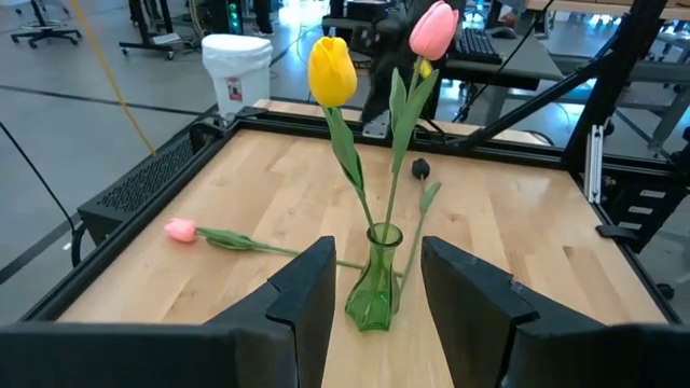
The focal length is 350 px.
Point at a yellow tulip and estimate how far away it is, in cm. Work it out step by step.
Pixel: (331, 73)
Endpoints: (332, 38), (332, 106)
Size in pixels = 106 − 38 = 68 px
Actual size ≈ 4.1 cm
Depth = focal length × actual size ÷ size in pixels = 350 × 4.1 ÷ 68 = 21.1 cm
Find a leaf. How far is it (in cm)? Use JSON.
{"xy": [421, 95], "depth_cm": 30.4}
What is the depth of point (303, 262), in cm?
8.5
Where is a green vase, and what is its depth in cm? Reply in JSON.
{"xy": [372, 305], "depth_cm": 39.1}
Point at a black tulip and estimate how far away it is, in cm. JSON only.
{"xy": [421, 166], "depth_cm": 67.7}
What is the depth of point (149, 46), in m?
4.046
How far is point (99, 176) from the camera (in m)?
2.153
